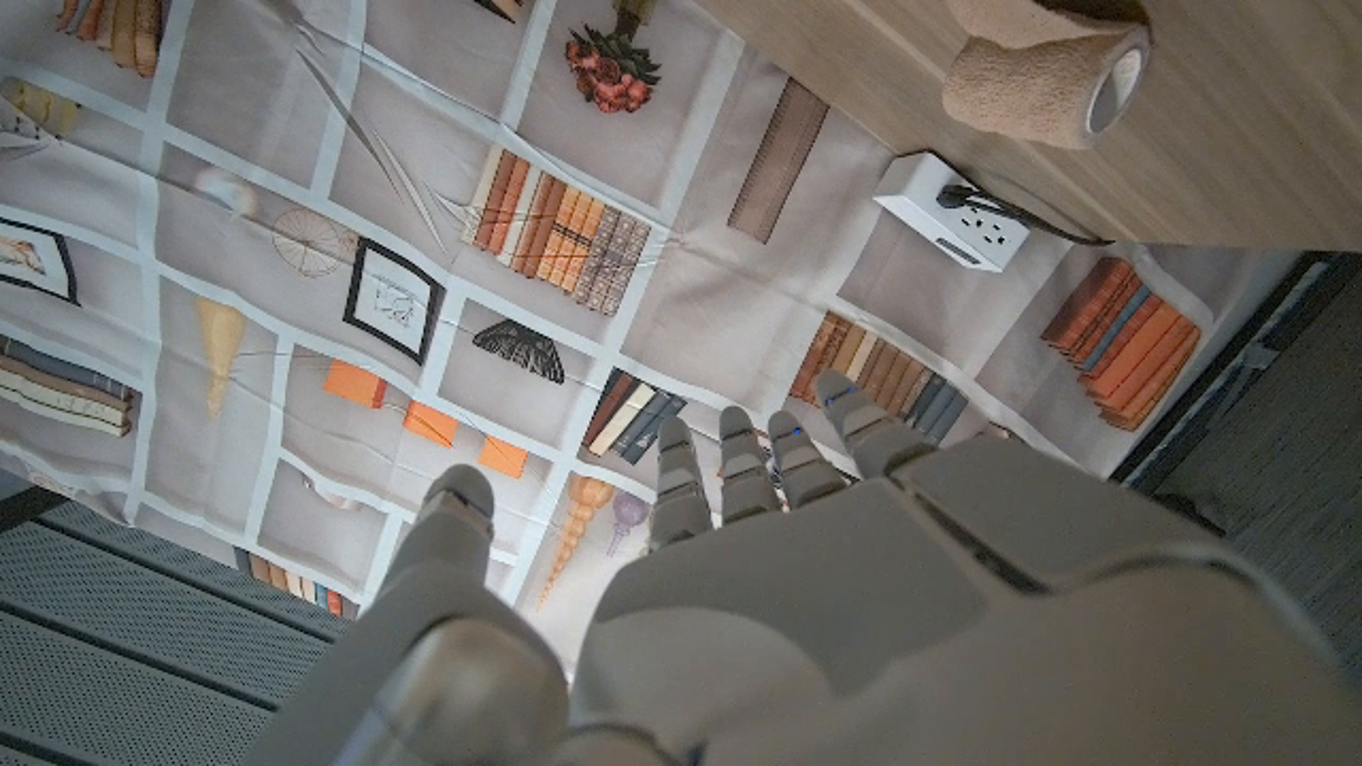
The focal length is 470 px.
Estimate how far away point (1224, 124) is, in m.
0.25
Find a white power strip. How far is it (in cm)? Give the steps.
Location: (982, 237)
Opposite edges: (889, 166), (1012, 257)
Span in pixels = sqrt((1012 - 889)^2 + (257 - 166)^2) = 153 px
Actual span: about 15.4 cm
Distance = focal length * actual span / span in pixels = 470 * 15.4 / 153 = 47.3 cm
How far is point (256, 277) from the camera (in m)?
0.54
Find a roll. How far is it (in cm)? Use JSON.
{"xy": [1048, 92], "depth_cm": 23.8}
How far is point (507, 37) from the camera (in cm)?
48.5
